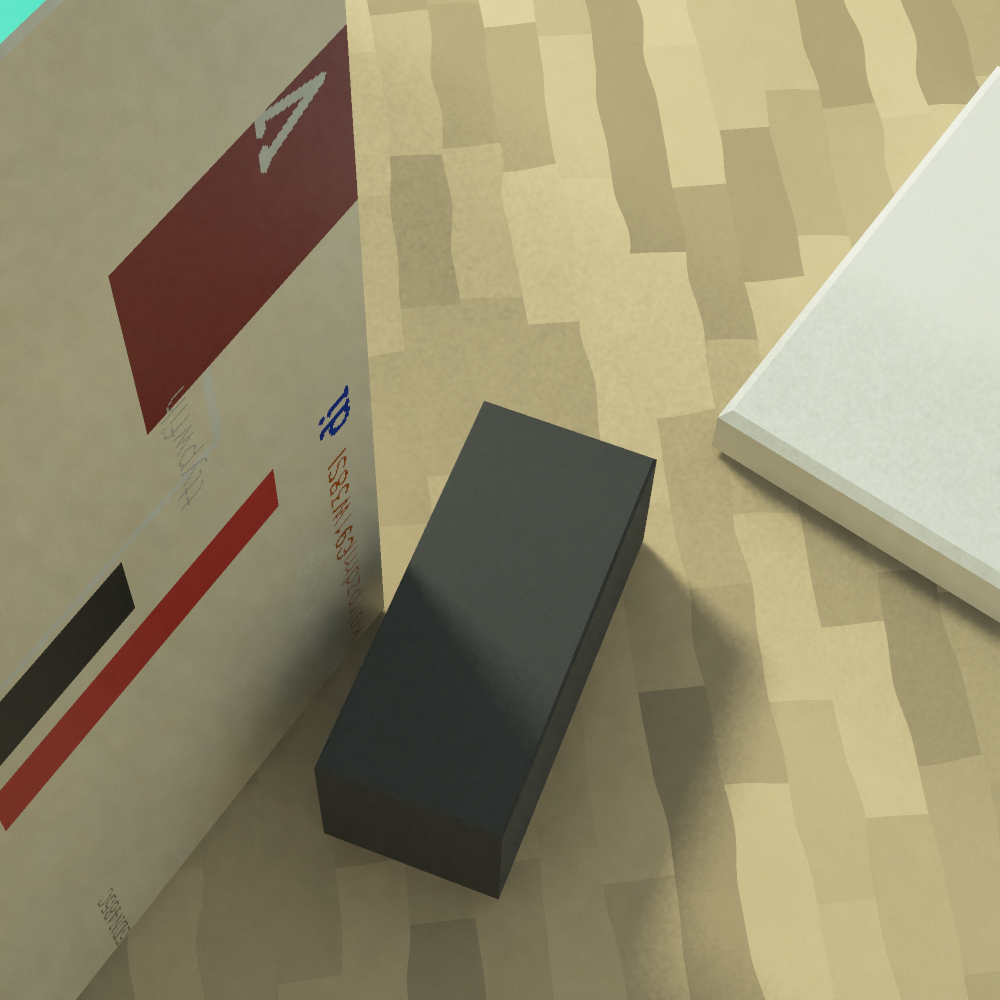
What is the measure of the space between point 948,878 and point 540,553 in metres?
0.10

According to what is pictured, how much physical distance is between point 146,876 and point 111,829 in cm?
3.0

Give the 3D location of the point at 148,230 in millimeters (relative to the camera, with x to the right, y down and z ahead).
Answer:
(-41, -31, 245)

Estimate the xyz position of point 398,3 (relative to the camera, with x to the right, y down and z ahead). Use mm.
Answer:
(-23, -114, 481)

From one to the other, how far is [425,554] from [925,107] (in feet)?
0.57

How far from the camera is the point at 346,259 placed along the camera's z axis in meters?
0.30

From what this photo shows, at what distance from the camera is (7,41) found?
0.20 m

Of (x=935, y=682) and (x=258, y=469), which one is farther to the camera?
(x=935, y=682)

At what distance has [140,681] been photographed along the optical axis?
316 millimetres

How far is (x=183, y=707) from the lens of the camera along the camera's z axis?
0.34m

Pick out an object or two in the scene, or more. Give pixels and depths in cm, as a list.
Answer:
- block [485, 650]: 36.6 cm

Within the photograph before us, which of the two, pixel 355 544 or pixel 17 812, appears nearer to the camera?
pixel 17 812

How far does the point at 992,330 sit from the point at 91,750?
0.21 meters

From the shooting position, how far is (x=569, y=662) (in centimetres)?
36.5

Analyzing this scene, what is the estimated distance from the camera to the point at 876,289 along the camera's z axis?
42.7 cm

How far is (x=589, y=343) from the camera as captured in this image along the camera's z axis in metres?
0.44

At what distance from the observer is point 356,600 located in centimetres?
38.8
